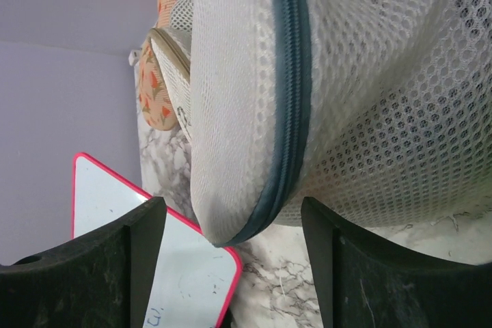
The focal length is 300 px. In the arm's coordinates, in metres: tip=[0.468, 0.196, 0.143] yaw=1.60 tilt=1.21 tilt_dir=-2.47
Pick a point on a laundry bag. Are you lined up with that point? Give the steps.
Laundry bag: pixel (357, 93)
Spot straight below the gripper: (379, 186)
Gap right in the image ≈ 0.071 m, ignoring height (the point only appears left of the landing spot because of the viewpoint)
Gap up in the image ≈ 0.041 m
Image right, in the arm's axes = (cos(yaw), sin(yaw)) = (cos(1.60), sin(1.60)) = (-0.029, 1.000)
Image up, in the arm's axes = (-sin(yaw), cos(yaw)) = (-1.000, -0.029)
Move = gap right · image right + gap up · image up = 0.071 · (-0.029, 1.000) + 0.041 · (-1.000, -0.029) = (-0.043, 0.070) m
New position = tip + move = (0.468, 0.196) + (-0.043, 0.070) = (0.425, 0.266) m
Distance to move = √((-0.043)² + 0.070²) = 0.082 m
Lined up (within 0.02 m)? 0.082 ≥ 0.02, so no
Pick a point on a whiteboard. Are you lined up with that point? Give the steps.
Whiteboard: pixel (197, 271)
Spot straight below the gripper: (379, 186)
Gap right in the image ≈ -0.218 m
Gap up in the image ≈ -0.124 m
Image right, in the arm's axes = (cos(yaw), sin(yaw)) = (cos(1.60), sin(1.60)) = (-0.029, 1.000)
Image up, in the arm's axes = (-sin(yaw), cos(yaw)) = (-1.000, -0.029)
Move = gap right · image right + gap up · image up = -0.218 · (-0.029, 1.000) + (-0.124) · (-1.000, -0.029) = (0.130, -0.214) m
New position = tip + move = (0.468, 0.196) + (0.130, -0.214) = (0.598, -0.018) m
Distance to move = √(0.130² + (-0.214)²) = 0.250 m
Lined up (within 0.02 m)? 0.250 ≥ 0.02, so no
